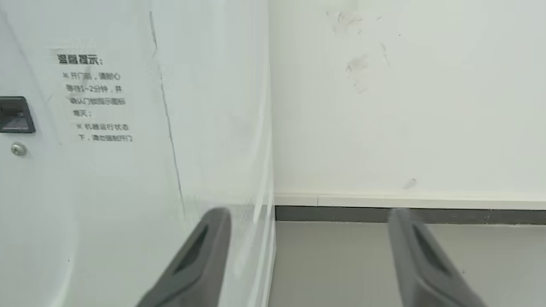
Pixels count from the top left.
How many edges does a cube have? Twelve edges
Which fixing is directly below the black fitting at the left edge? A round screw or bolt head
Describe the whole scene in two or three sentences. A glossy white panel with printed Chinese text and a small black fitting stands on the left, in front of a white wall with a few grey smudges. A dark strip runs along the bottom of the wall above a plain grey surface. Two dark gripper fingers reach in from the lower edge.
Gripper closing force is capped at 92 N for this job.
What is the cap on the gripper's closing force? The gripper's closing force is capped at 92 N.
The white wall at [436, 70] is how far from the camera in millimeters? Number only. 788
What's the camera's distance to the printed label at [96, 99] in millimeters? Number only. 221
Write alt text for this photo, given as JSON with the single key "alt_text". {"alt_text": "Gripper fingers in front of a white panel with Chinese text and a smudged white wall"}
